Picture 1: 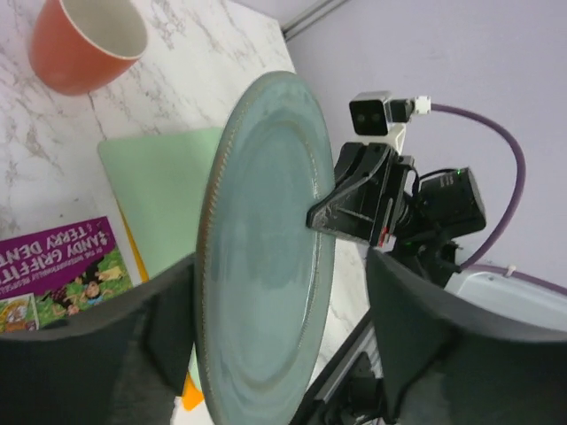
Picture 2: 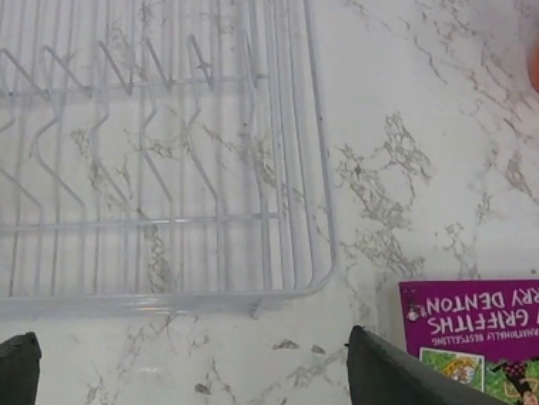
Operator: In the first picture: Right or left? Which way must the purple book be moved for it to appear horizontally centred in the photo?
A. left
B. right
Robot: B.
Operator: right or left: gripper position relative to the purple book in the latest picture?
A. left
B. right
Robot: A.
